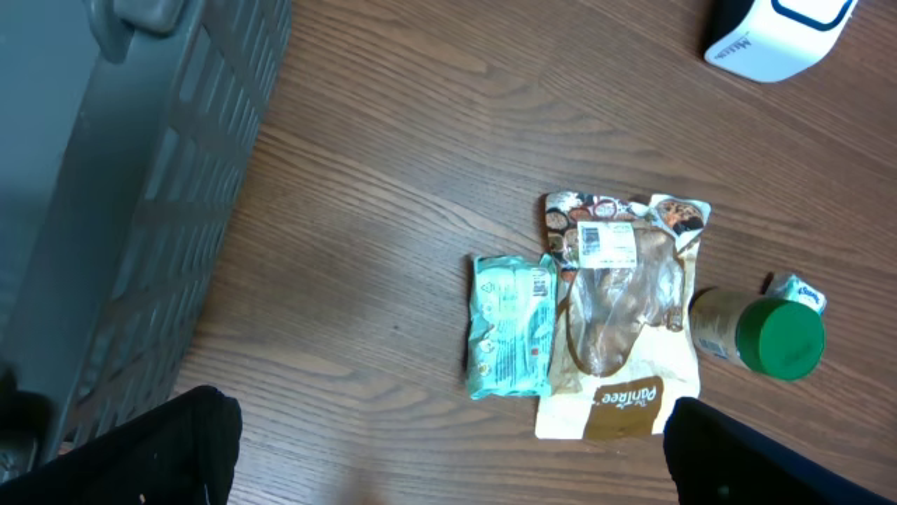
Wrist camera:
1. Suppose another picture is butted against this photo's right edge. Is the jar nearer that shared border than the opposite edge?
Yes.
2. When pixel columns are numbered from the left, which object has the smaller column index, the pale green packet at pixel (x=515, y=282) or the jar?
The pale green packet.
